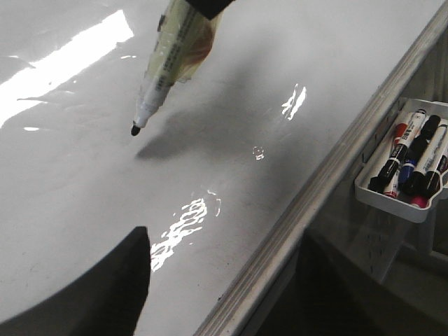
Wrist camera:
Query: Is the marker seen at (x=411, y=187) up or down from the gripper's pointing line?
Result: Down
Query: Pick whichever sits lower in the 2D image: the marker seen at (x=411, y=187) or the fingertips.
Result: The fingertips
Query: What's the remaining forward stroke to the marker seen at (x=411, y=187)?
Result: 272 mm
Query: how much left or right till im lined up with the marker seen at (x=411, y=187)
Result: Right by 225 mm
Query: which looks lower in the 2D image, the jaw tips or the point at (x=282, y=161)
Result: The jaw tips
